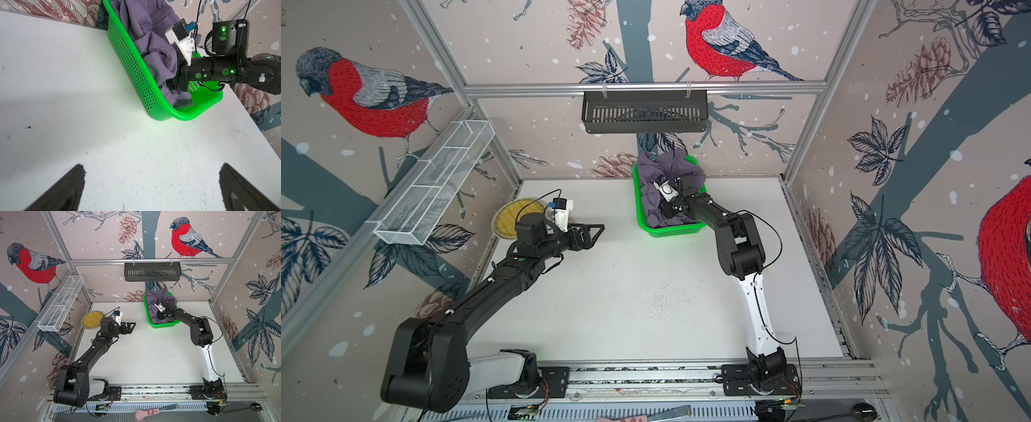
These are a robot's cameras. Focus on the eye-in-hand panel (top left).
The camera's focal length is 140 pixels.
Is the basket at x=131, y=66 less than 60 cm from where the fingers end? Yes
